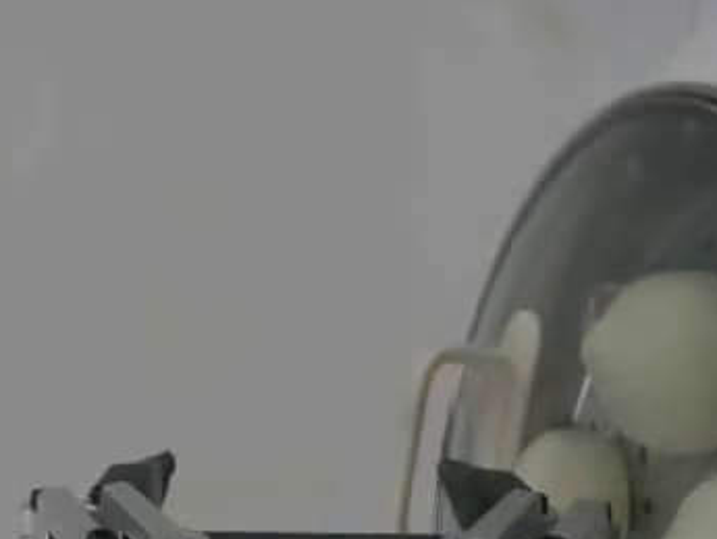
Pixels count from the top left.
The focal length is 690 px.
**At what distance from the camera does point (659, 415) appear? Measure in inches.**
13.0 inches from the camera.

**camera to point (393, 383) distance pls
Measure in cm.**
It's roughly 59.0 centimetres from the lens.

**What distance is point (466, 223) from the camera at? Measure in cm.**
Roughly 60.6 centimetres from the viewpoint.

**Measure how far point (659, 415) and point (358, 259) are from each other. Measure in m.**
0.311 metres or so.

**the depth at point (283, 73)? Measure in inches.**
It's roughly 23.5 inches from the lens.

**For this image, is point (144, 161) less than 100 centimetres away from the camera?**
yes

